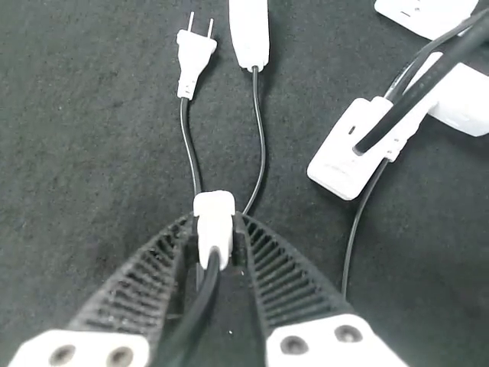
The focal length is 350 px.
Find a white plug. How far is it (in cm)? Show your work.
Pixel: (215, 207)
Edge pixels: (197, 230), (232, 230)
Apparent size = 232 - 197 = 35 px
Physical size ≈ 1.3 cm
Distance = focal length × physical size / apparent size = 350 × 1.3 / 35 = 13.0 cm
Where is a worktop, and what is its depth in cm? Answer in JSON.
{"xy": [77, 153], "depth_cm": 21.5}
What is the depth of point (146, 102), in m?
0.220
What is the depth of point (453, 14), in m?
0.197
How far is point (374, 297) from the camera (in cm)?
17.9
